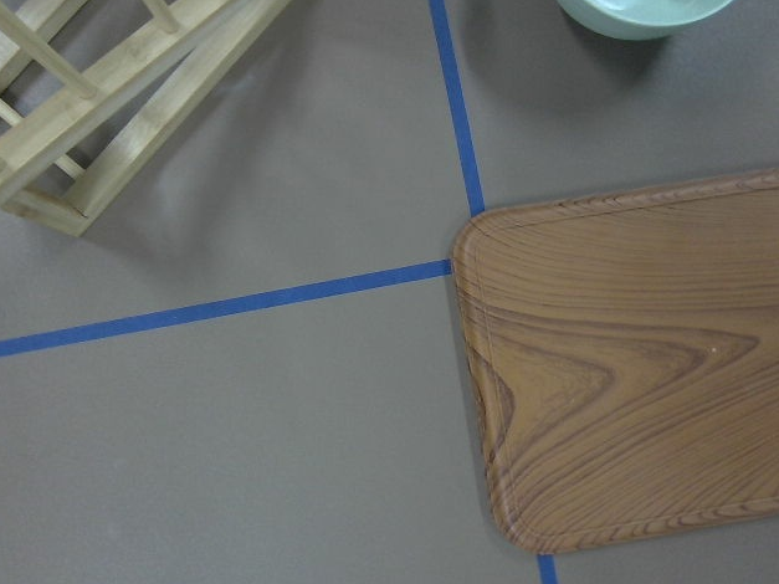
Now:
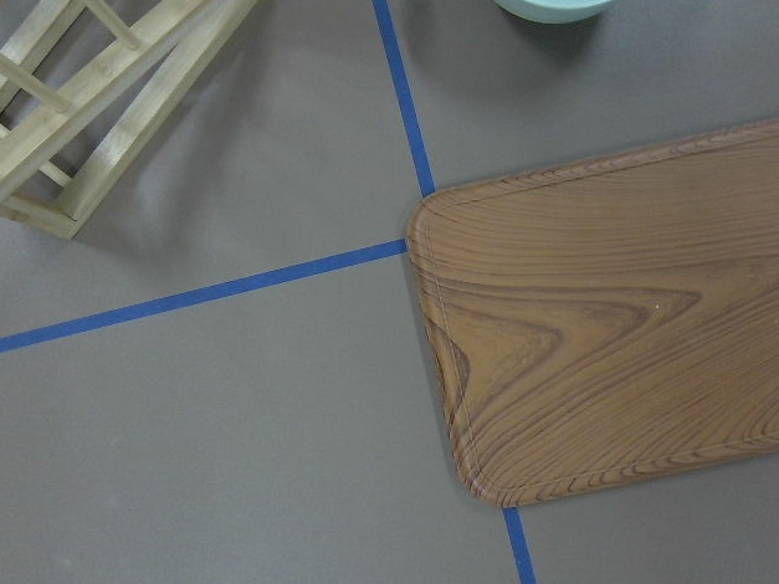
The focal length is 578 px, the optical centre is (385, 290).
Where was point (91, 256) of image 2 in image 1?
[101, 257]
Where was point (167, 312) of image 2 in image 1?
[184, 324]
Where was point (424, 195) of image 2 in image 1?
[473, 214]
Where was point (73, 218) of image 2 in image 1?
[84, 214]
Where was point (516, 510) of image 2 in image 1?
[551, 556]
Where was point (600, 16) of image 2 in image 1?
[671, 36]
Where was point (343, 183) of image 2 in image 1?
[386, 195]
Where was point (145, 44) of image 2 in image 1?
[184, 27]
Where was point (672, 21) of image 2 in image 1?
[742, 47]
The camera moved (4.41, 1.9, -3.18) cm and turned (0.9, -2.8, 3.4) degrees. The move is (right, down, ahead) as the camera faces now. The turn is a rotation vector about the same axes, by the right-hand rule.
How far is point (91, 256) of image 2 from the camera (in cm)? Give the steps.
Same point in image 1: (101, 257)
Lens distortion: small
With the camera's turn undone = (101, 257) rotated by (-0.9, 2.8, -3.4) degrees = (134, 282)
Shift in x = 134 - 91 = 43 px
Pixels from centre = 134 - 385 = -251 px
Depth = (focal length * move right - pixels from centre * move ahead) / shift = (578 * 4.41 - (-251) * (-3.18)) / 43 = (2548.98 - 798.18) / 43 = 1750.8 / 43 = 40.7 cm
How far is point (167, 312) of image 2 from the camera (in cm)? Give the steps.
Same point in image 1: (184, 324)
Lens distortion: small
With the camera's turn undone = (184, 324) rotated by (-0.9, 2.8, -3.4) degrees = (218, 343)
Shift in x = 218 - 167 = 51 px
Pixels from centre = 218 - 385 = -167 px
Depth = (focal length * move right - pixels from centre * move ahead) / shift = (578 * 4.41 - (-167) * (-3.18)) / 51 = (2548.98 - 531.06) / 51 = 2017.92 / 51 = 39.6 cm
